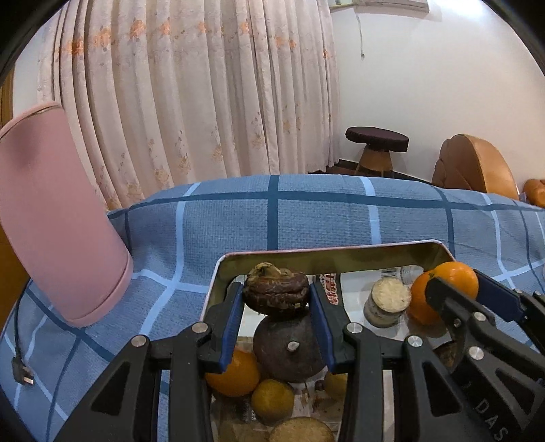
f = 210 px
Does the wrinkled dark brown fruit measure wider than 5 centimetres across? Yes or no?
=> No
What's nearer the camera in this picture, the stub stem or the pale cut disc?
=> The stub stem
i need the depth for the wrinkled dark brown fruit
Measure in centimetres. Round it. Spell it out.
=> Eleven centimetres
